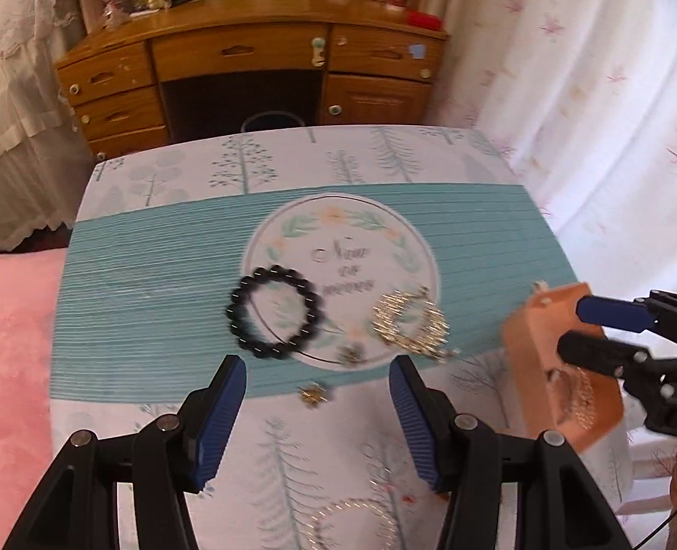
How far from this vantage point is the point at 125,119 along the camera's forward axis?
2.724 ft

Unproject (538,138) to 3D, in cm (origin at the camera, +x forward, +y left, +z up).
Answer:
(57.8, -47.4, 31.5)

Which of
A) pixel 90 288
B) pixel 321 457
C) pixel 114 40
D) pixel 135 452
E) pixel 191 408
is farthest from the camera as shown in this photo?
pixel 114 40

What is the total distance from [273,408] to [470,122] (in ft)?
3.156

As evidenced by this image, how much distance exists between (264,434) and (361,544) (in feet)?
0.457

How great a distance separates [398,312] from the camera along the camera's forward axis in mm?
326

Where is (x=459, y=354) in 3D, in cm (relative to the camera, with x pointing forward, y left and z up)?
(31.1, -12.9, -8.4)

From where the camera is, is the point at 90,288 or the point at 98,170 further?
the point at 98,170

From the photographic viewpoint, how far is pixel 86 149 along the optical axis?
891 mm

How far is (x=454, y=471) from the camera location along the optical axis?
0.213 feet

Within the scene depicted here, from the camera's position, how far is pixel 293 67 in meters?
0.849

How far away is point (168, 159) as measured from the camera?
0.404 m

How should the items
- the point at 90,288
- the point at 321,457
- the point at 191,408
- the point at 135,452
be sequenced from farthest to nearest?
the point at 90,288 → the point at 321,457 → the point at 191,408 → the point at 135,452

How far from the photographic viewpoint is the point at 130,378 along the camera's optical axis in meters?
0.252

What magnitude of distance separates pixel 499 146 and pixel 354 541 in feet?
2.940

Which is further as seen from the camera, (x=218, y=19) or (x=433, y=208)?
(x=218, y=19)

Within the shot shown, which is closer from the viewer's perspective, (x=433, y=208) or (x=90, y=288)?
(x=90, y=288)

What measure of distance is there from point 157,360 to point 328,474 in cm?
19.6

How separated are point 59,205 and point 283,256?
1196mm

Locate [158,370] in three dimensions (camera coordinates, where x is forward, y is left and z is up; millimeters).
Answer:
(261, 174, -94)

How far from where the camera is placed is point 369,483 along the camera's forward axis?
0.235 meters

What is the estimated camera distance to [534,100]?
1.799 feet

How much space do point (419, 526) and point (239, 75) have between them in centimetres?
114.2
